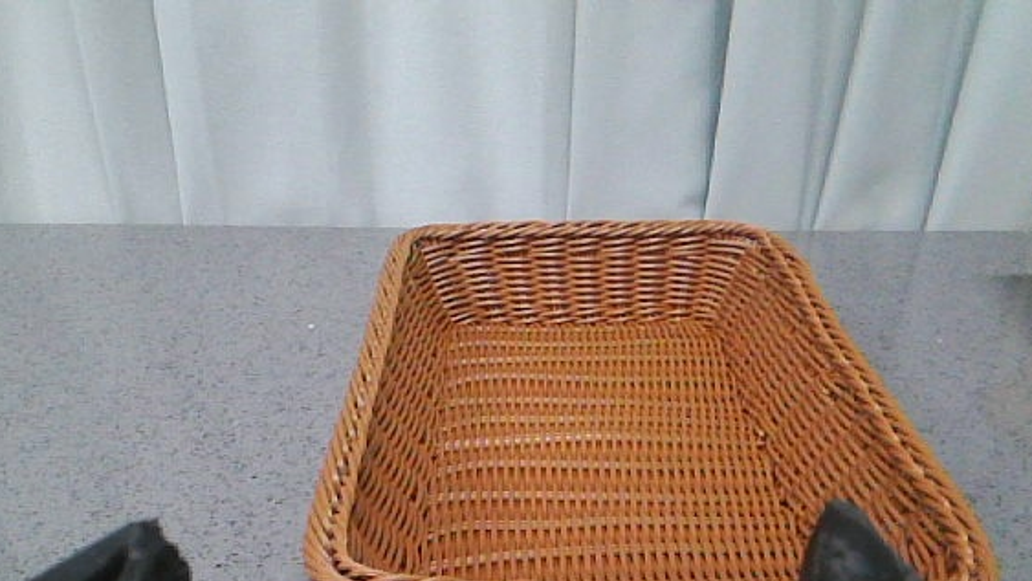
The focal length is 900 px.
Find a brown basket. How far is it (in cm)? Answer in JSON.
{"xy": [603, 422], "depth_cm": 48.2}
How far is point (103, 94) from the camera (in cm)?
68.2
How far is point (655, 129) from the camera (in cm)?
70.9
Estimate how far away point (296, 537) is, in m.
0.417
